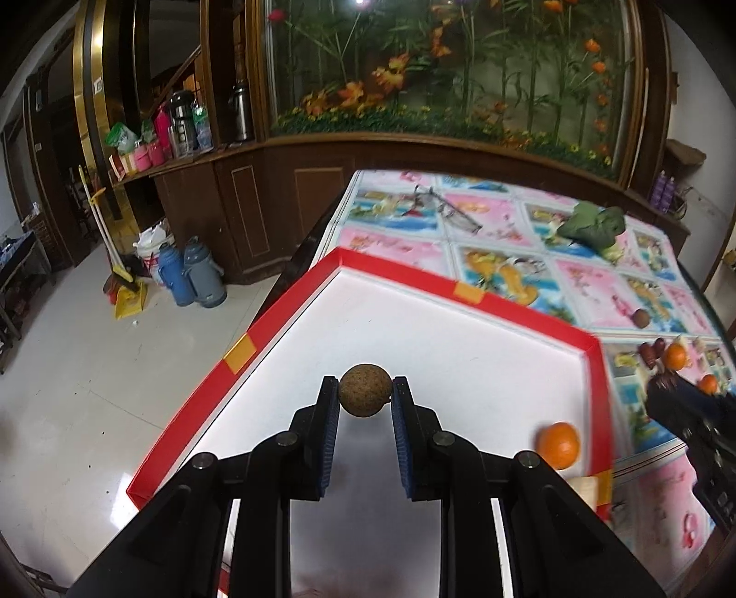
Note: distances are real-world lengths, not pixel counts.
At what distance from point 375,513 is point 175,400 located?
1169mm

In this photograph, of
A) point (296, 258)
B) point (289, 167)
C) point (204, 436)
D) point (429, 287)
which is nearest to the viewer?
point (204, 436)

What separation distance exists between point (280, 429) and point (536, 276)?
0.30m

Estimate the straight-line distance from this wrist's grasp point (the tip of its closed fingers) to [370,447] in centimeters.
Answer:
4.6

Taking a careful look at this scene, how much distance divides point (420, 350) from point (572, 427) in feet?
0.40

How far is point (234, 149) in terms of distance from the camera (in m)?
0.98

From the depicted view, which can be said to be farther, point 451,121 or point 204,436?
point 451,121

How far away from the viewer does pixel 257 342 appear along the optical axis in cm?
18.0

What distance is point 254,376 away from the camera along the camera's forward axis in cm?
17.9

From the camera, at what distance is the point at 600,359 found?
6.62 inches

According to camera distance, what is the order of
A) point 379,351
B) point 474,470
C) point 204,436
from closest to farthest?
1. point 474,470
2. point 204,436
3. point 379,351

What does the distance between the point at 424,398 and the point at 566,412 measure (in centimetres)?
11.1

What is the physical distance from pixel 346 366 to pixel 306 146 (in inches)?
43.97

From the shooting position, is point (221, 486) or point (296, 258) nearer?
point (221, 486)

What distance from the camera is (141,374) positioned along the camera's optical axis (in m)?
1.01

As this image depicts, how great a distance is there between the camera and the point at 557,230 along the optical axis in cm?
35.3

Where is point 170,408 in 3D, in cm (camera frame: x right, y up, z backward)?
(-79.5, -39.8, -91.8)

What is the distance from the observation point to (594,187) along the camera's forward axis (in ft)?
2.88

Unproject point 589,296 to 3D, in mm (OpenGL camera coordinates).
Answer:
(266, 18, -259)

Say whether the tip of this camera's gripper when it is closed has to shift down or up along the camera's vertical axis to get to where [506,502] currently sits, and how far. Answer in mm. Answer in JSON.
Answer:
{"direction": "down", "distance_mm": 17}

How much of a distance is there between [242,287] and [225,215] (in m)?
0.43

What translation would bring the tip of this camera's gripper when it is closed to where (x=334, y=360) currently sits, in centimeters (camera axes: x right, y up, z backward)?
(-2.0, 0.1, -6.1)

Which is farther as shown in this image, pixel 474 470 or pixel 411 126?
pixel 411 126

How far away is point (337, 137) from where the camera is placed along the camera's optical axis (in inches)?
38.23

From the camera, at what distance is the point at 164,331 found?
1.20 meters

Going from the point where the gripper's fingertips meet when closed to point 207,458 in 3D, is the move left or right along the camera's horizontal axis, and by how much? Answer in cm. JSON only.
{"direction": "left", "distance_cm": 4.5}

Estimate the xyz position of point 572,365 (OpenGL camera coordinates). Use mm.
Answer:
(174, -46, -189)
